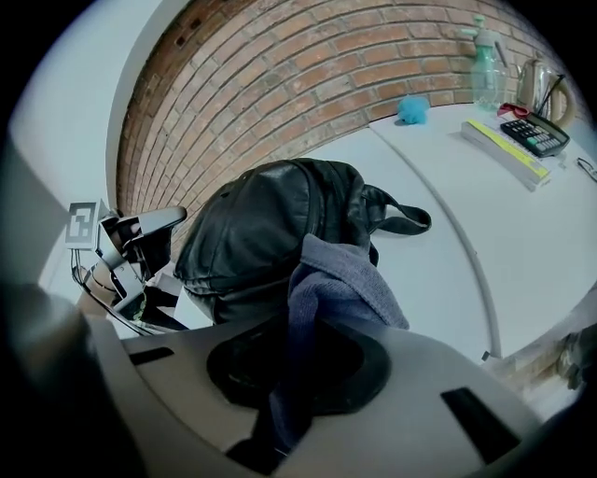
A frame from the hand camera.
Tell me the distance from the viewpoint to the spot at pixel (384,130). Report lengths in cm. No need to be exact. I'd estimate 30 centimeters.
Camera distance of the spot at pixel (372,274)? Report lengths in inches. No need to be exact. I'd say 4 inches.
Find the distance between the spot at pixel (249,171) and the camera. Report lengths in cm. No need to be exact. 25 centimeters or so.
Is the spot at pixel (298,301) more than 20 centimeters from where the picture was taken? no
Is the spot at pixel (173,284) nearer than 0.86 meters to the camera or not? no
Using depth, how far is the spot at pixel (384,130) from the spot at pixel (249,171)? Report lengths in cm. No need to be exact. Roughly 39 centimeters.
